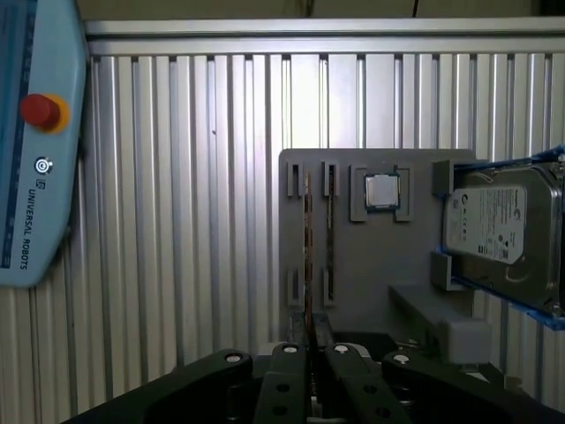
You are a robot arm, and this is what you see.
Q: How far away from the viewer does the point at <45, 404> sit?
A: I'd estimate 381 mm.
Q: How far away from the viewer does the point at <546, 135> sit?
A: I'd estimate 366 mm.
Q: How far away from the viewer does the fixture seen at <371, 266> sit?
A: I'd estimate 367 mm.
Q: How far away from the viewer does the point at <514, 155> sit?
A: I'd estimate 367 mm.
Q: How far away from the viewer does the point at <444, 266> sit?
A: I'd estimate 337 mm.
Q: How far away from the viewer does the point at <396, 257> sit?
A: I'd estimate 367 mm.
